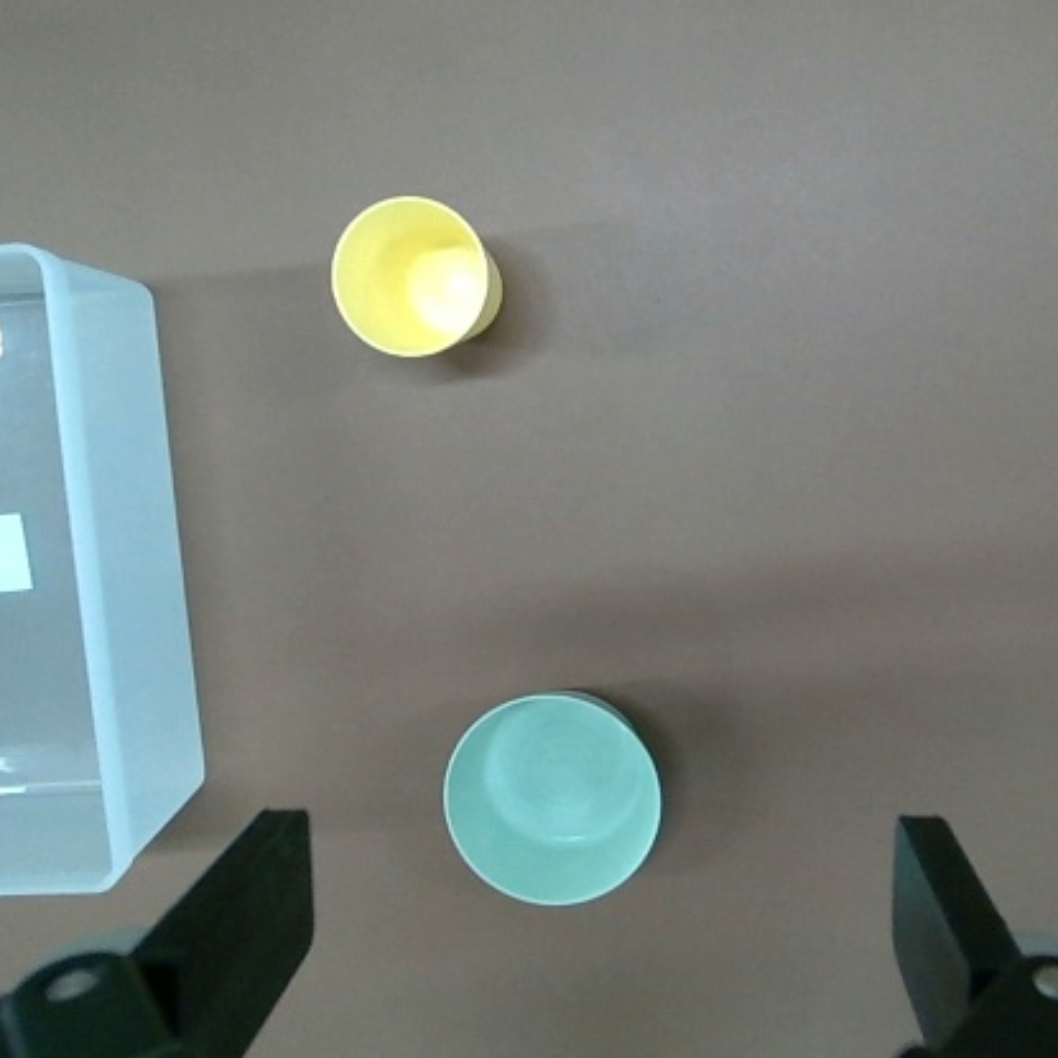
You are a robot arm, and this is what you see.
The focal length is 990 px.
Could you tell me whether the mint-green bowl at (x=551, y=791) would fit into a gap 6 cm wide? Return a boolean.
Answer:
False
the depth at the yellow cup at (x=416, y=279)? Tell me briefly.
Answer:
The depth of the yellow cup at (x=416, y=279) is 55.3 cm.
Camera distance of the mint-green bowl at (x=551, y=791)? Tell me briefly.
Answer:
The mint-green bowl at (x=551, y=791) has a depth from the camera of 58.3 cm.
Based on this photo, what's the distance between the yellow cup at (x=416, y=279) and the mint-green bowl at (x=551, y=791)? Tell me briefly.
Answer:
Straight-line distance, the yellow cup at (x=416, y=279) to the mint-green bowl at (x=551, y=791): 30.8 cm.
